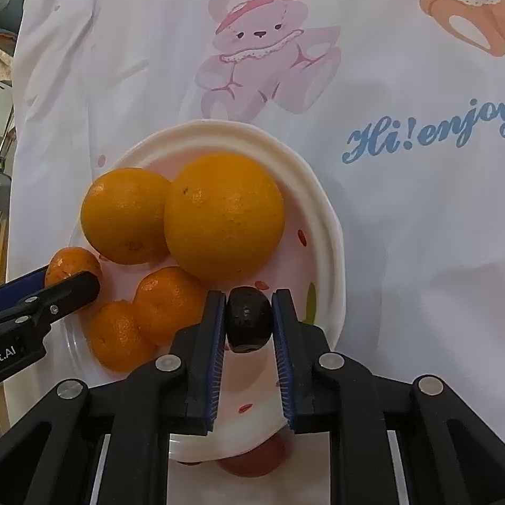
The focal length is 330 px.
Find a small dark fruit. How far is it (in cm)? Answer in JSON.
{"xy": [248, 319], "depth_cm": 11.0}
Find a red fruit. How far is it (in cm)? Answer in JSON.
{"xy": [255, 462], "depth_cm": 12.7}
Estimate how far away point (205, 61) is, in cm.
22.5
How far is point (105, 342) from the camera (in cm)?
17.0
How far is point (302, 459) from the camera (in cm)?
12.8
